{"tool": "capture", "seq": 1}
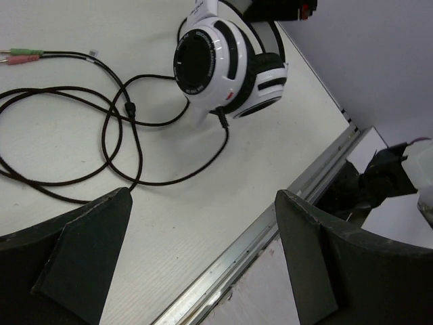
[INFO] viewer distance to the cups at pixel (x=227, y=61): 25.8 cm.
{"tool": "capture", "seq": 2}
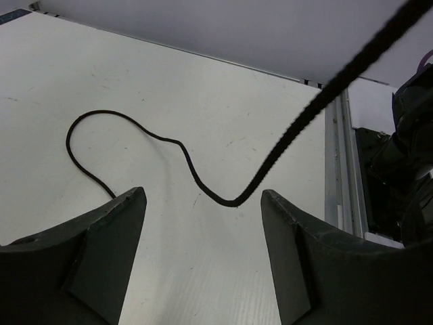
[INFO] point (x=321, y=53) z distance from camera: 55.0 cm.
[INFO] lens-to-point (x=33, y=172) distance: 31.1 cm.
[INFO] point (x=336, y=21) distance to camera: 50.8 cm.
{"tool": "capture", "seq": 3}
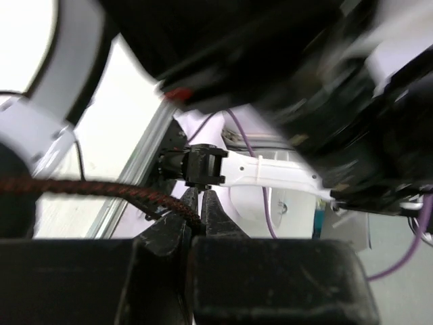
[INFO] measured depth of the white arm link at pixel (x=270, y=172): 45.4 cm.
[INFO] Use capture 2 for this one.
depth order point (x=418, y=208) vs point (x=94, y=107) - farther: Point (x=94, y=107).
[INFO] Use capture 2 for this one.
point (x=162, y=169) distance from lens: 34.1 cm.
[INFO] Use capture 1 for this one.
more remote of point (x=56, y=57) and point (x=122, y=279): Point (x=56, y=57).
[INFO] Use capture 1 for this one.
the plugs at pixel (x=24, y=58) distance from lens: 32.4 cm.
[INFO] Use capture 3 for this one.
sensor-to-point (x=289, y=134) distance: 13.9 cm.
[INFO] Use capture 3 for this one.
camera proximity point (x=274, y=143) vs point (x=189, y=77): Point (x=189, y=77).
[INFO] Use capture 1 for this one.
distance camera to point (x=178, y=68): 29.0 cm.
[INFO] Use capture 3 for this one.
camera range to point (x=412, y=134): 12.6 cm.
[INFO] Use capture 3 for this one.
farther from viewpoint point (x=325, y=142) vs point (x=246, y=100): Point (x=325, y=142).
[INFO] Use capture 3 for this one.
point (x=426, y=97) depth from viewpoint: 11.7 cm.
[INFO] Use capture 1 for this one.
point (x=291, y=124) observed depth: 54.4 cm.
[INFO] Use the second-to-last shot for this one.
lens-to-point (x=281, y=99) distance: 48.7 cm.
